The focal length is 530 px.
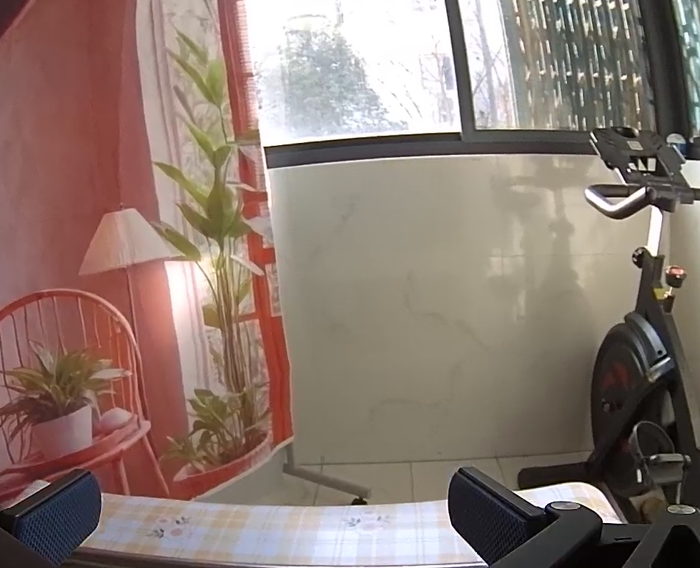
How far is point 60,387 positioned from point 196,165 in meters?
0.61

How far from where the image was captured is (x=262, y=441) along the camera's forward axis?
142.7cm

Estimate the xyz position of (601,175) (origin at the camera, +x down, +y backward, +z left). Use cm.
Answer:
(-36.1, -155.7, -81.0)

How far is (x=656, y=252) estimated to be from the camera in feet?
3.81

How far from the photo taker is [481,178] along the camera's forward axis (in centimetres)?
156.9

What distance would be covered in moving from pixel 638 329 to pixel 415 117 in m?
0.93

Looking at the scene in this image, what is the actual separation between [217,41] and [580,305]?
1.32 meters

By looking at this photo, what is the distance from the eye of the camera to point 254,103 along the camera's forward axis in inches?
54.56

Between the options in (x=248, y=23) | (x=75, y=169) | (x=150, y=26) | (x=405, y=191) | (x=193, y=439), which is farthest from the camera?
(x=405, y=191)

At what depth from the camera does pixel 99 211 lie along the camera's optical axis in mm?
998

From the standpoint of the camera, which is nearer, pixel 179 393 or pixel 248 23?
pixel 179 393

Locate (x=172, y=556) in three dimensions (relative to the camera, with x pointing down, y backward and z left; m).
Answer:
(0.355, -0.606, 0.226)

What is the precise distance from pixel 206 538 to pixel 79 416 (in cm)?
47.3

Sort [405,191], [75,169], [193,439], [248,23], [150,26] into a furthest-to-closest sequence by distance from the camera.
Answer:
[405,191] → [248,23] → [193,439] → [150,26] → [75,169]

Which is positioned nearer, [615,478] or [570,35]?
[615,478]

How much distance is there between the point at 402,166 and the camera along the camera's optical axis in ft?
5.14

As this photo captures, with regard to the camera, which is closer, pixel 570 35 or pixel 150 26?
pixel 150 26

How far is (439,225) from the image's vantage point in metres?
1.59

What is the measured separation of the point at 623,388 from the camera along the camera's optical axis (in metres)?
1.29

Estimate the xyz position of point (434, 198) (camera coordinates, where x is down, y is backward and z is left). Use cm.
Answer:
(-25.8, -158.1, -25.5)

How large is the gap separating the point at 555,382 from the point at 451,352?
0.37m

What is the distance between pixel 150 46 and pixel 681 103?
5.456 feet

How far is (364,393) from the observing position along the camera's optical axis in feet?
5.48
